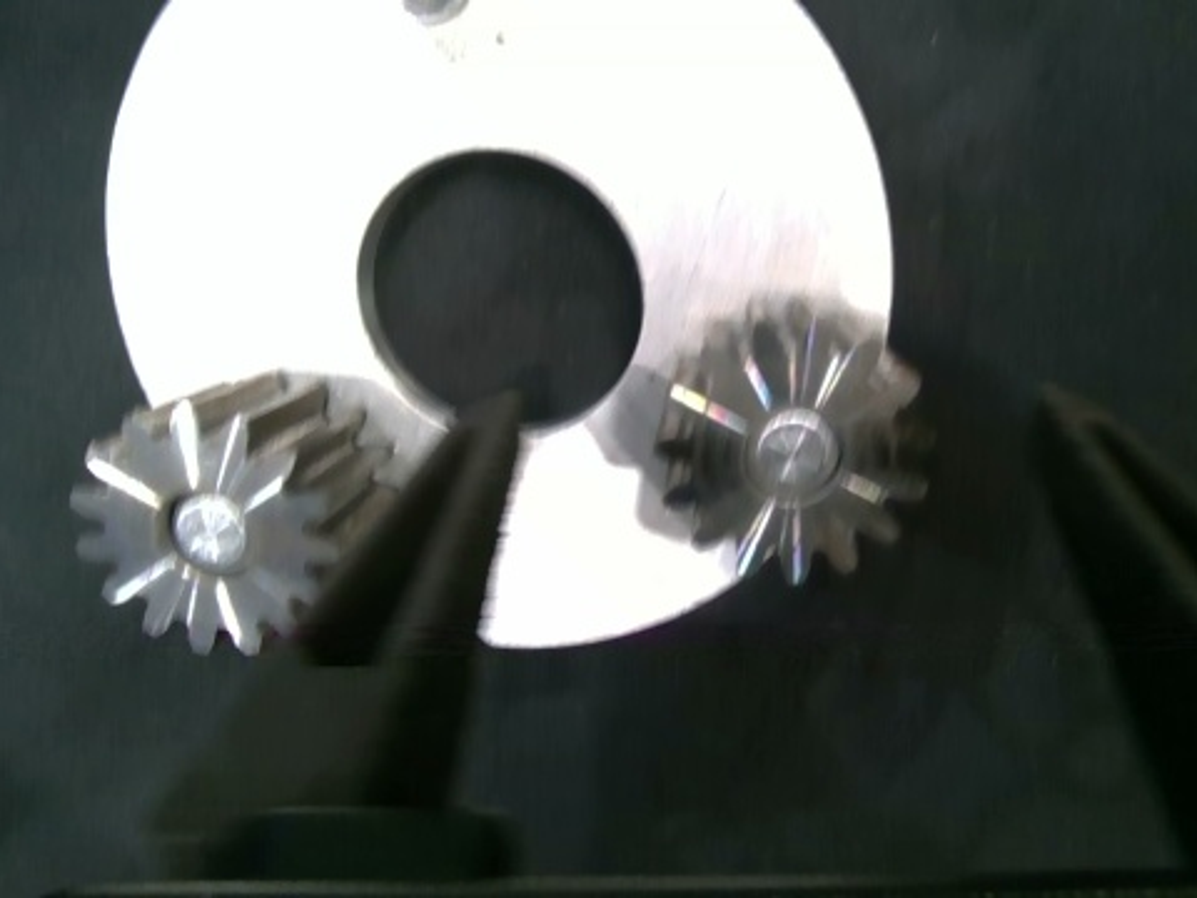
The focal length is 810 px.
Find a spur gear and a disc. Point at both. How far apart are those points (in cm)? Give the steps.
Spur gear: at (230, 500), depth ≈ 12.4 cm
Disc: at (302, 98), depth ≈ 13.3 cm
Difference in the image plane ≈ 6.6 cm
Depth difference = 13.3 - 12.4 = 0.9 cm
Total distance = √(difference in the image plane² + depth difference²) = √(6.6² + 0.9²) = 6.7 cm
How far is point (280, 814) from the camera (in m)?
0.064
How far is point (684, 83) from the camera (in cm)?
13.2
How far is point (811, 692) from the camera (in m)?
0.173
